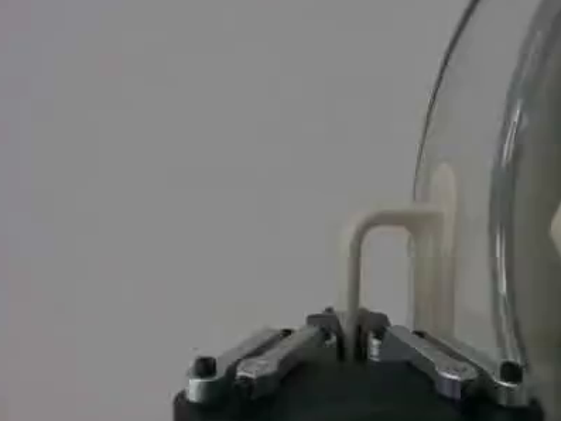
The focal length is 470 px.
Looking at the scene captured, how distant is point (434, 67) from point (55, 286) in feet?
1.655

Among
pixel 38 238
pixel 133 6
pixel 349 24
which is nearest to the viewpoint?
pixel 349 24

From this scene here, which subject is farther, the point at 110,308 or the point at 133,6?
the point at 110,308

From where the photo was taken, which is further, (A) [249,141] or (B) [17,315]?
(B) [17,315]

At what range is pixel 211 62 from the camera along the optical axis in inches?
20.55

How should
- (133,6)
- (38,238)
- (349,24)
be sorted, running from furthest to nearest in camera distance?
(38,238) > (133,6) > (349,24)

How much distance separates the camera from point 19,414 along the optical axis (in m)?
0.597

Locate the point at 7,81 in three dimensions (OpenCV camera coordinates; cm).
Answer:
(-31.0, -14.8, 55.7)

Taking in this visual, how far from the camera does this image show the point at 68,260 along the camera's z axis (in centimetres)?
57.5

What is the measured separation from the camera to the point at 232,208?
551mm

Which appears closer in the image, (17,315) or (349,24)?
(349,24)

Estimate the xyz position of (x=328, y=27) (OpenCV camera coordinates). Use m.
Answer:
(0.052, -0.195, 0.491)

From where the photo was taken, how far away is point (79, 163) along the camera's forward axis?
0.559 metres

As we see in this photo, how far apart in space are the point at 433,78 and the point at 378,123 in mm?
76

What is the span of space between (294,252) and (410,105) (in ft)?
0.696

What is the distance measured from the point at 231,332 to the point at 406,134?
0.308 metres

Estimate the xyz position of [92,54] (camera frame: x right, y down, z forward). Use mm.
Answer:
(-210, -177, 542)

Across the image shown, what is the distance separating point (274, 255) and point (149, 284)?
0.505ft

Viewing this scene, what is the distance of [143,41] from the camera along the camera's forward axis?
1.741 ft

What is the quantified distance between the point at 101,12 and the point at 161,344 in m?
0.388

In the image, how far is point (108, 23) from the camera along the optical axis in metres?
0.534

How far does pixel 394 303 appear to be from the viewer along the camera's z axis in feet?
1.762

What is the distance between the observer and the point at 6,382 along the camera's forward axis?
59.6 centimetres
